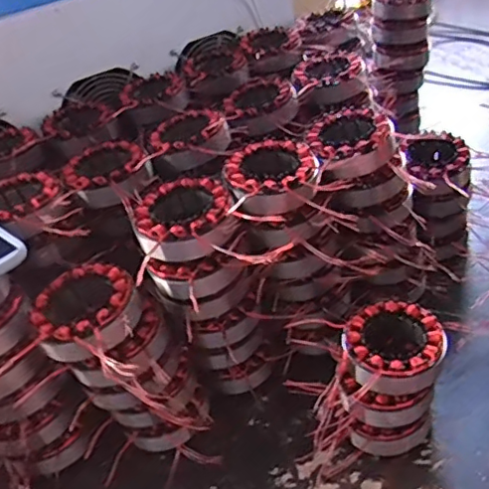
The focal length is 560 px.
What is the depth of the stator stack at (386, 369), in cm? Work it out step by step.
Endpoints: (392, 300), (392, 456)
Physical size ≈ 14.4 cm
Size in the image = 456 - 300 = 156 px
Distance = focal length × physical size / size in the image = 560 × 14.4 / 156 = 51.7 cm
